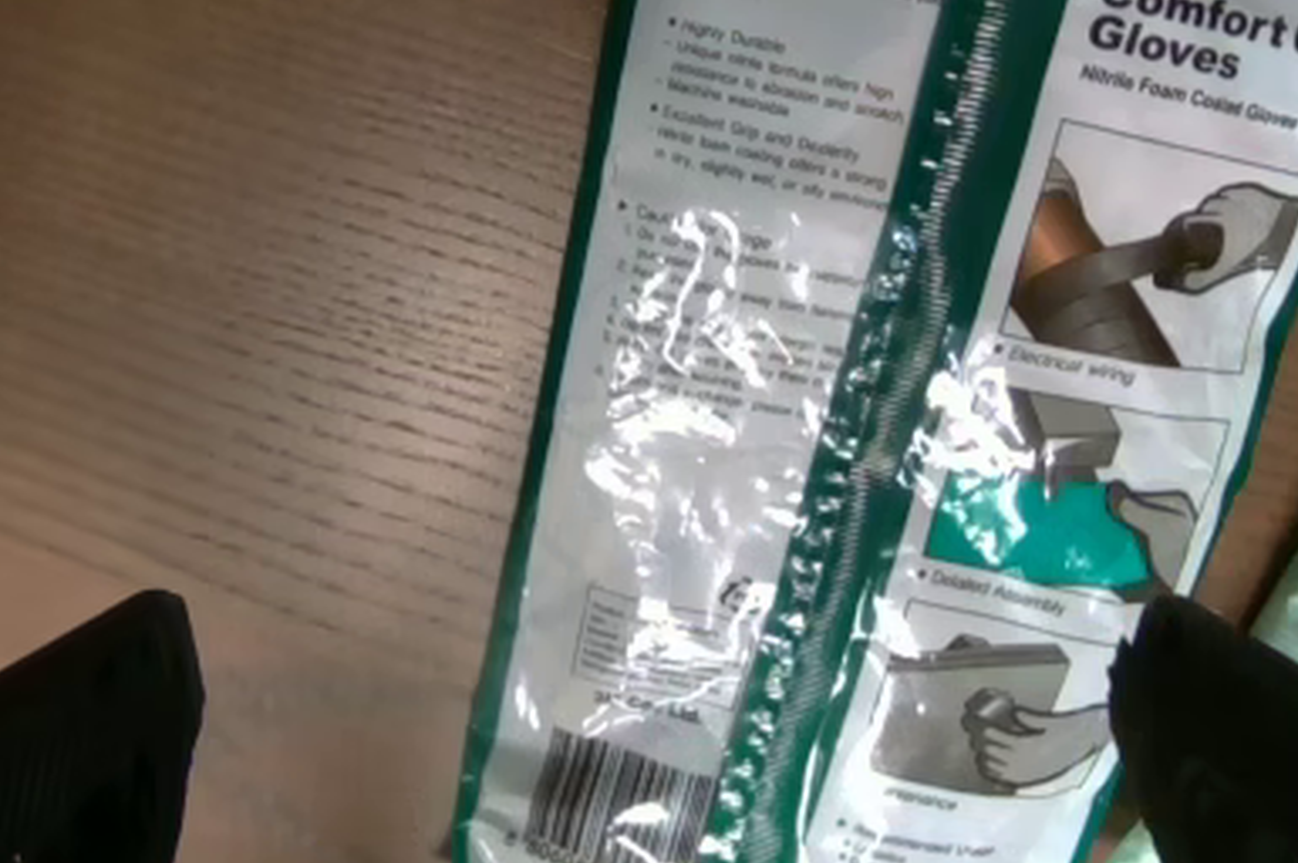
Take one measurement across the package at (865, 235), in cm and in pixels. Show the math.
Actual span: about 13.0 cm
Opposite edges: (580, 180), (1289, 317)
Span in pixels = sqrt((1289 - 580)^2 + (317 - 180)^2) = 722 px
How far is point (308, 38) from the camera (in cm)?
20.3
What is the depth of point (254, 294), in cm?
21.7
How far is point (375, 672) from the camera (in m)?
0.241
